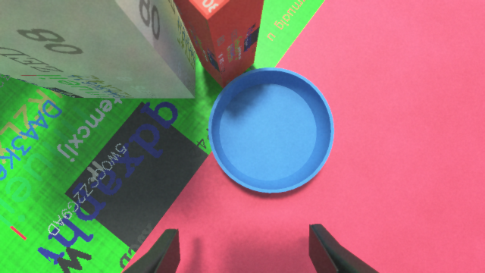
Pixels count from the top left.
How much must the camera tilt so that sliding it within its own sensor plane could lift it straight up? 86°
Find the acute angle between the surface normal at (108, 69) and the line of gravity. 90°
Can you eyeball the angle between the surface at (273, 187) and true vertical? 11°
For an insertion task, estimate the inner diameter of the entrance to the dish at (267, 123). 75 millimetres
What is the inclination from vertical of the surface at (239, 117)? 90°
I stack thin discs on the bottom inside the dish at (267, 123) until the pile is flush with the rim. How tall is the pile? 17 millimetres
